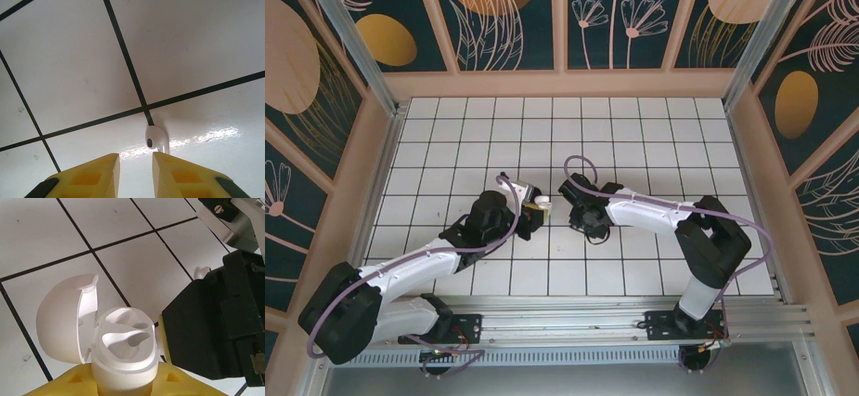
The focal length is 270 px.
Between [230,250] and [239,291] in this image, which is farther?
[230,250]

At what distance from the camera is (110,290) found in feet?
0.868

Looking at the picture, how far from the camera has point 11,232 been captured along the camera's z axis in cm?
24.5

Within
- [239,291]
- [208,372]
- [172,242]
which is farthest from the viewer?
[172,242]

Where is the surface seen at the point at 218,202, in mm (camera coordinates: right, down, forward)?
(54, -60, 170)

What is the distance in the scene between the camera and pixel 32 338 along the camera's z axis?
210 mm

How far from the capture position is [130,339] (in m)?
0.087

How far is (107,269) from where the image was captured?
10.84 inches

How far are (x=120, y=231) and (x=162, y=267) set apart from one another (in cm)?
6.4

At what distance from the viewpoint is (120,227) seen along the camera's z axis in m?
0.312

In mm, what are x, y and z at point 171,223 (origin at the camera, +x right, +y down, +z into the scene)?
(53, -99, 359)

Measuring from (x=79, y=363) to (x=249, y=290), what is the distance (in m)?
0.089

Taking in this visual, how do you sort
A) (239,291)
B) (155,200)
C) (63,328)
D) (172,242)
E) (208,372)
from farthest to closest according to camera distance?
(155,200) > (172,242) > (208,372) > (239,291) > (63,328)

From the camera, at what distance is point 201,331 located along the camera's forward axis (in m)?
0.164

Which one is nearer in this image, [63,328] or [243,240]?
[63,328]

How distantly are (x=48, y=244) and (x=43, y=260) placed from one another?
21 mm

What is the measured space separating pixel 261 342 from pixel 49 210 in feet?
0.785

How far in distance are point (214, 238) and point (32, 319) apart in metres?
0.282

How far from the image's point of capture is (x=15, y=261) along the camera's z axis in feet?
0.765

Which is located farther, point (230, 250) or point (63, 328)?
point (230, 250)

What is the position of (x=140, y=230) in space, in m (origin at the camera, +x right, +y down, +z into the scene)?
(0.010, -0.082, 0.325)

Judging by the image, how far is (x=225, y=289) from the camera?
16.0 centimetres
